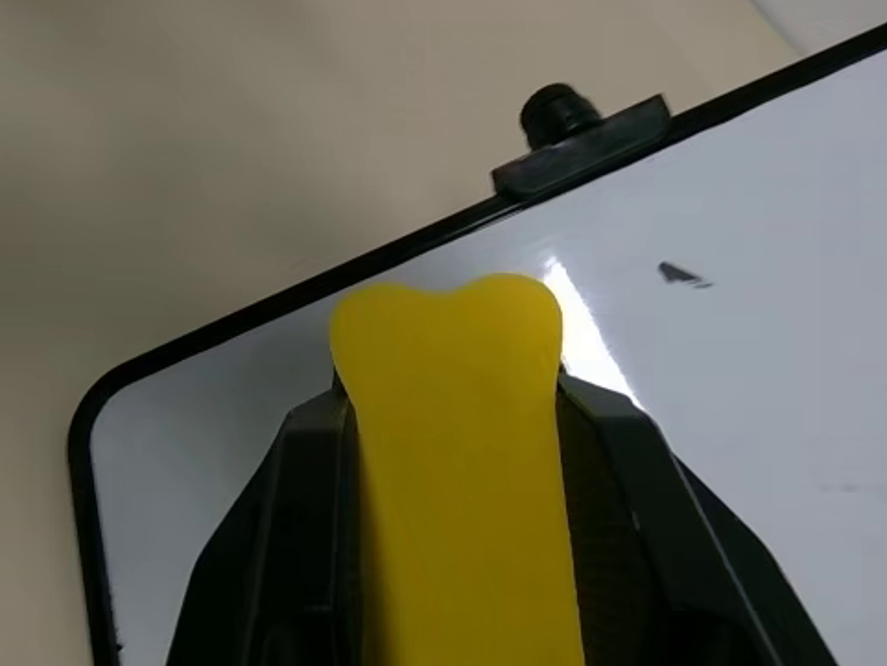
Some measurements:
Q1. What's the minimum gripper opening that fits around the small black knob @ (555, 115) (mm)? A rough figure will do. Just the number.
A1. 12

